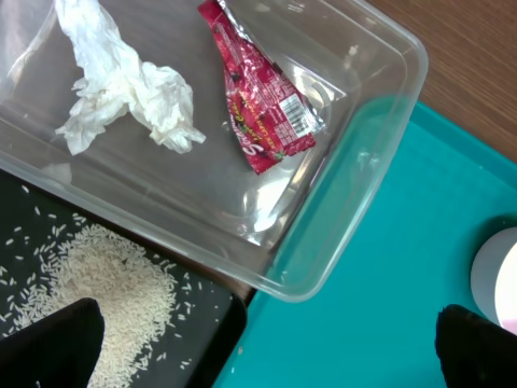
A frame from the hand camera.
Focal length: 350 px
Is the tissue @ (125, 85) leftward or rightward of the gripper? Tell me briefly. Left, that's it.
Left/right offset of the teal tray @ (348, 338) with respect to the end effector? Tell me briefly. 2.9 inches to the right, approximately.
Along the approach vector, what's the offset from the TCP to the teal tray @ (348, 338)? Tell me briefly. 6.7 inches more.
How far does the TCP still need to travel forward to reach the level of the red wrapper @ (276, 120)? Tell me briefly. Looks like 8.3 inches.
How far in the gripper's pointing direction does the tissue @ (125, 85) lie beyond the fingertips? Answer in a sentence. The tissue @ (125, 85) is 7.1 inches ahead.
The teal tray @ (348, 338): how far above or below the gripper axis, as the wrist camera sees it? Tell me briefly. About 7.9 inches down.
